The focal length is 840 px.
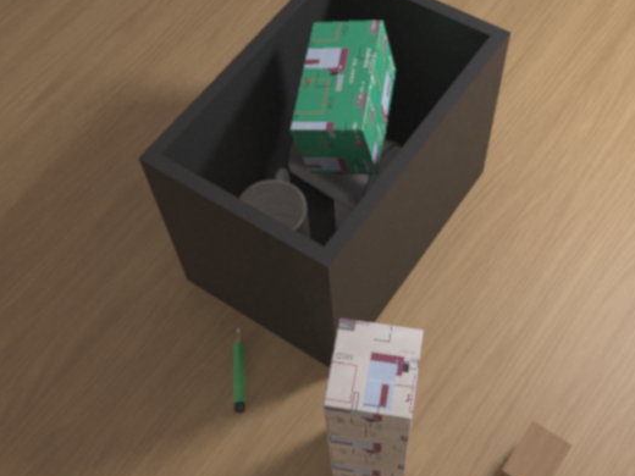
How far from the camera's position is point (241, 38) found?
110.2 centimetres

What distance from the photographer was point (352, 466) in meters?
0.719

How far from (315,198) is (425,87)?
0.176m

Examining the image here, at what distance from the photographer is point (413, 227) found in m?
0.824

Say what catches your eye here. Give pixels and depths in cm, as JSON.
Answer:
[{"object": "block", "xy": [533, 465], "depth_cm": 73.8}, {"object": "box", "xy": [371, 404], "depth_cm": 59.6}, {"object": "marker", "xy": [238, 374], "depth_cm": 84.3}]

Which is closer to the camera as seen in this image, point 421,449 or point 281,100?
point 421,449

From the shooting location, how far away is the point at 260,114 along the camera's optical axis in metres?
0.850

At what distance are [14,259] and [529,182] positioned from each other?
0.590 meters

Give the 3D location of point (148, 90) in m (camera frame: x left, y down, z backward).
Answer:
(0.212, -0.185, -1.063)

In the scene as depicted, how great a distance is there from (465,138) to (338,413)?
0.344 meters

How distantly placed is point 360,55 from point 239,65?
113 millimetres

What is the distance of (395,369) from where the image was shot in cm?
61.0

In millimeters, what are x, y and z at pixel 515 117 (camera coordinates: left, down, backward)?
(-239, -145, -1009)

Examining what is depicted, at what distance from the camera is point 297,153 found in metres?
0.833

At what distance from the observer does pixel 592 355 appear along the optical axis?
33.22 inches

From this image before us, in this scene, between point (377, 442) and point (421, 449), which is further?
point (421, 449)

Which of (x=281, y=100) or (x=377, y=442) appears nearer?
(x=377, y=442)

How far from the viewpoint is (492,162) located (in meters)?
0.976
